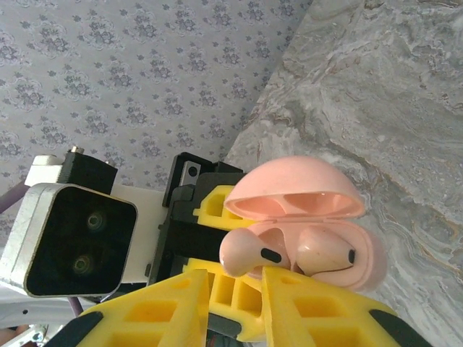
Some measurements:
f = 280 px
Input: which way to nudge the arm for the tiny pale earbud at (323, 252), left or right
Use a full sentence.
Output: To line up with the tiny pale earbud at (323, 252), the gripper must shift right.
